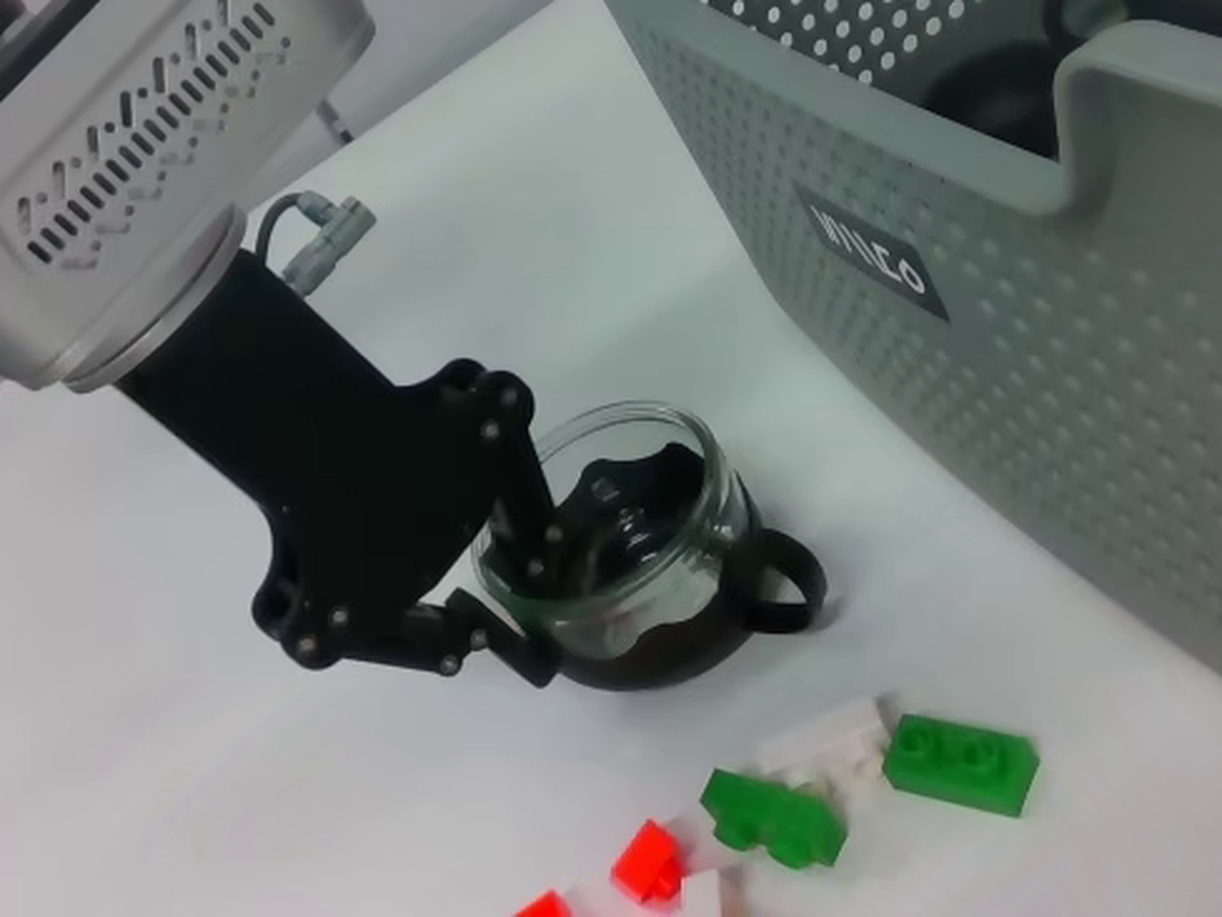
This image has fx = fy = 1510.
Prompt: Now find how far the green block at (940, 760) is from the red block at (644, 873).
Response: Around 75 mm.

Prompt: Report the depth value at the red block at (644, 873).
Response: It's 362 mm away.

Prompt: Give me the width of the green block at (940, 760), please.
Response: It's about 17 mm across.

